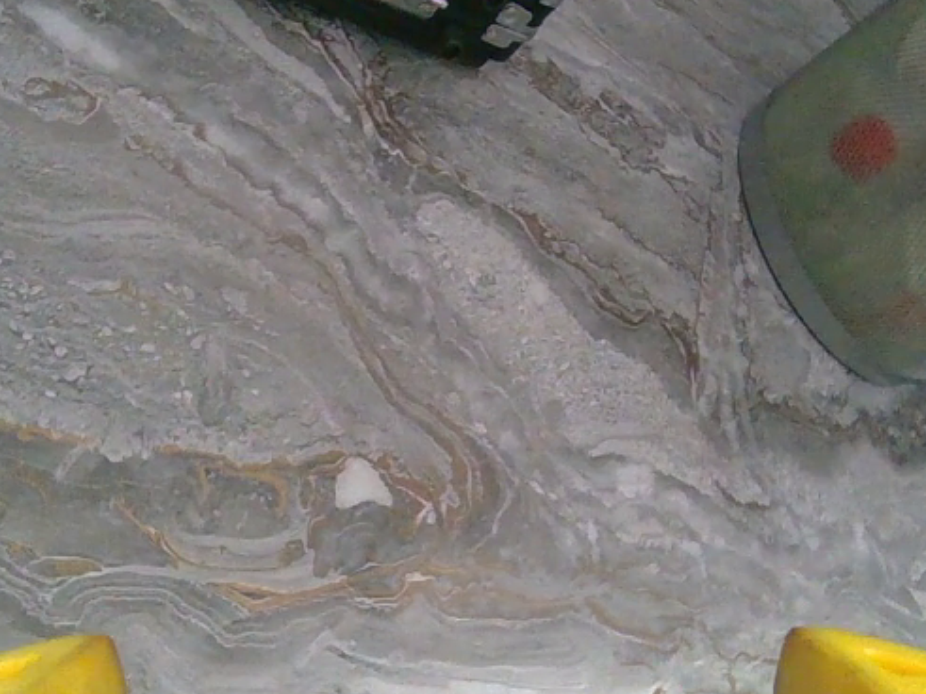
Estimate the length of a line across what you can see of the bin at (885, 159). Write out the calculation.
Actual size ≈ 21.1 cm
Opposite edges: (884, 6), (884, 381)
Apparent size = 381 - 6 = 375 px
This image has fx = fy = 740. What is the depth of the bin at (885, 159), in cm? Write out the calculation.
Depth = focal length * actual size / apparent size = 740 * 21.1 / 375 = 41.6 cm
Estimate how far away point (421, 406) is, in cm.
27.7
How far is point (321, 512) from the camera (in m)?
0.244
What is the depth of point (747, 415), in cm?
38.1
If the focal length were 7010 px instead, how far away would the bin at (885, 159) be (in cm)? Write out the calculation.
Depth = focal length * actual size / apparent size = 7010 * 21.1 / 375 = 394.4 cm
